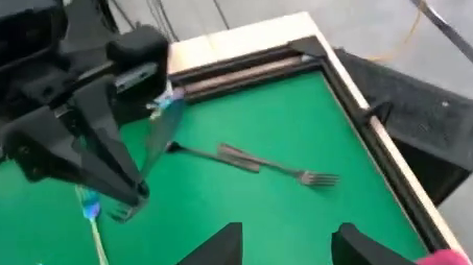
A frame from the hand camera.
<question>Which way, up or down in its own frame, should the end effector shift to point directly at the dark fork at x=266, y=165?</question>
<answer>down</answer>
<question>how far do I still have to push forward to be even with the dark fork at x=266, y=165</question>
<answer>about 427mm</answer>
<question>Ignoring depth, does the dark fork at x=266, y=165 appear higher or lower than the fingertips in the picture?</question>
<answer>higher</answer>
